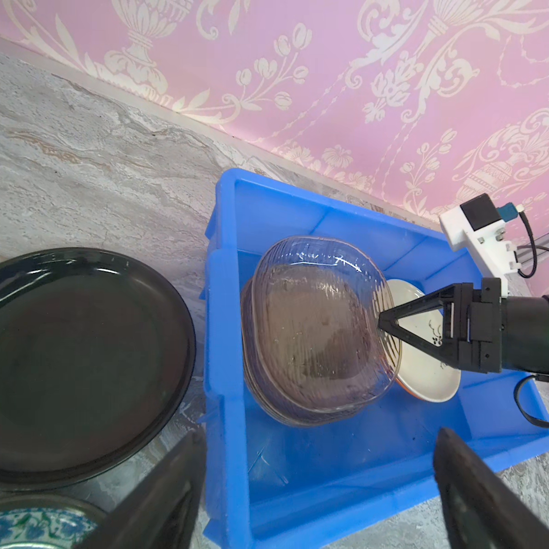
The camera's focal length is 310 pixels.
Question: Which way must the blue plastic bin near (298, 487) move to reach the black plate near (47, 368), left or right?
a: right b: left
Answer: b: left

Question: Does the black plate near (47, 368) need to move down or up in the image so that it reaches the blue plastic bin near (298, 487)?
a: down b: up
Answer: a: down

